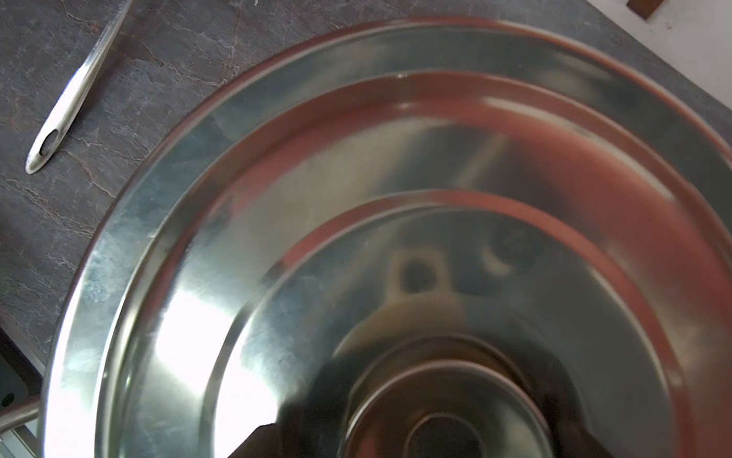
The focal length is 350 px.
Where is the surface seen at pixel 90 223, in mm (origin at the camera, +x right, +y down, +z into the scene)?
(-223, -3, 322)

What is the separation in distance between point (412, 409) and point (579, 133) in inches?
3.96

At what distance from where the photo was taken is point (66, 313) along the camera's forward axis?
0.427 ft

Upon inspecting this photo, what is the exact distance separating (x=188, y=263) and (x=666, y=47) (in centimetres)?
36.9

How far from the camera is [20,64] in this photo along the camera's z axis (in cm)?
34.8

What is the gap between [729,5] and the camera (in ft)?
0.70

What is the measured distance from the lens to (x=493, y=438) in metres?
0.08

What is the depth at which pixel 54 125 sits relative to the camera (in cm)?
33.1

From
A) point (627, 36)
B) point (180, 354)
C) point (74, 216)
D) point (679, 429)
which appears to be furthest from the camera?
point (74, 216)

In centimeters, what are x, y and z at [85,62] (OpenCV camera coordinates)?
(-23.7, -13.2, 34.2)

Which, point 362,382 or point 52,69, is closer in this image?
point 362,382

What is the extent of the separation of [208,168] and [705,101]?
1.237 ft

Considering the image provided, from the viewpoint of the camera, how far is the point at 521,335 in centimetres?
9.9

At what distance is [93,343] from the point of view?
0.421 feet

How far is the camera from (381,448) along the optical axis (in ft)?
0.29

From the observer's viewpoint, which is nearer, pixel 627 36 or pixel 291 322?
pixel 291 322

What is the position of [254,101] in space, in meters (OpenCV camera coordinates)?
(-0.038, -0.041, 0.132)

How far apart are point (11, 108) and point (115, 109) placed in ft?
0.29

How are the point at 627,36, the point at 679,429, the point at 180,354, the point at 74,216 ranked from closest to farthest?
1. the point at 679,429
2. the point at 180,354
3. the point at 627,36
4. the point at 74,216

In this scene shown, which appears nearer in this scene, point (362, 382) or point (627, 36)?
point (362, 382)

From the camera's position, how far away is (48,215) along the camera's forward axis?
0.33 metres

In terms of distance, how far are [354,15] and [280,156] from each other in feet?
0.78

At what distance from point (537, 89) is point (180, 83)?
309mm
